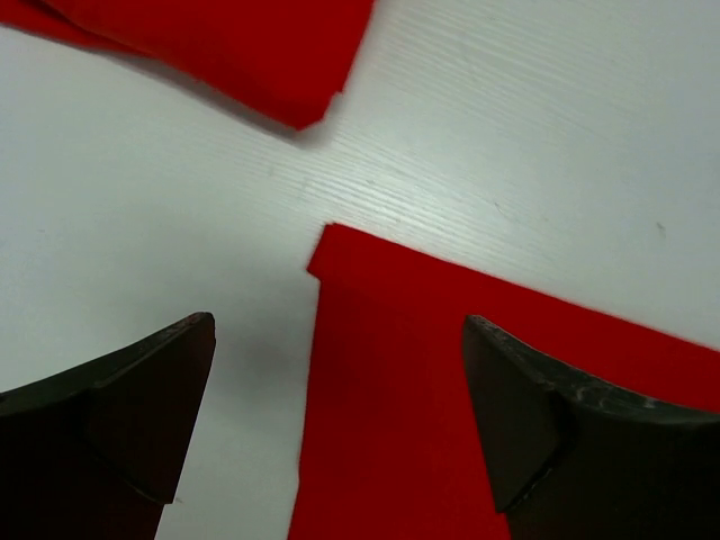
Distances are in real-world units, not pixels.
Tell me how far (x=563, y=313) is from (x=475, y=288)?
69 millimetres

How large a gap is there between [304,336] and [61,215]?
189 mm

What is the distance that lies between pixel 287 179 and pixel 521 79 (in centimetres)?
18.0

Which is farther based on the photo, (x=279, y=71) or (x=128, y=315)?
(x=128, y=315)

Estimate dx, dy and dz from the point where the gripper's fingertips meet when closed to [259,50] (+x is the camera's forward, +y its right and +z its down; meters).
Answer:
(0.091, -0.045, -0.140)

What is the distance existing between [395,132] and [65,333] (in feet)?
0.896

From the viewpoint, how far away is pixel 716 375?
12.98 inches

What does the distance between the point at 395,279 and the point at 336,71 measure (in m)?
0.142

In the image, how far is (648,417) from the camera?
6.2 cm

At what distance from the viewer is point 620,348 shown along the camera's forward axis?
1.067 ft

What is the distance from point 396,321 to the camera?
31.7 centimetres

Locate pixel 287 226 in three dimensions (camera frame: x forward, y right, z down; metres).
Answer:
(0.311, -0.045, -0.033)

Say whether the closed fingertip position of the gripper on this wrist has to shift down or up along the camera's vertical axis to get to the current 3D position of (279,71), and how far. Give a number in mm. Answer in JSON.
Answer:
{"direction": "up", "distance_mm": 129}

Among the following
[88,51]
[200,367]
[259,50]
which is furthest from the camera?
[88,51]

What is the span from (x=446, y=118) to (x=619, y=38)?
0.449ft

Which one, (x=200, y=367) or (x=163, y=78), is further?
(x=163, y=78)

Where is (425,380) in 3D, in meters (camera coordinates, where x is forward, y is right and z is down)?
(0.321, 0.054, 0.077)

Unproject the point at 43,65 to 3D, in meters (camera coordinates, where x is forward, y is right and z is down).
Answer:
(0.297, -0.209, -0.142)

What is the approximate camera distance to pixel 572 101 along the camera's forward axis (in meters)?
0.312

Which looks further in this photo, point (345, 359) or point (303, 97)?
point (345, 359)

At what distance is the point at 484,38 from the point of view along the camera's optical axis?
30.7 centimetres

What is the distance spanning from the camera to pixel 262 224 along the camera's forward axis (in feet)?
1.018

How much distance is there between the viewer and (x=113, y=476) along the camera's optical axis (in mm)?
89

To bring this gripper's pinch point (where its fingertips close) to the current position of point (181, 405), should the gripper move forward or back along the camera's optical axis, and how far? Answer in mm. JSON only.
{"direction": "back", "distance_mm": 26}

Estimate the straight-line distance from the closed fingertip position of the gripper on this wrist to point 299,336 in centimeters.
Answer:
17.3

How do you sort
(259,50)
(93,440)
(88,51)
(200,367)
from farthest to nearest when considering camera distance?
(88,51)
(259,50)
(200,367)
(93,440)

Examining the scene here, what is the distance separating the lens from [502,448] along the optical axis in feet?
0.354
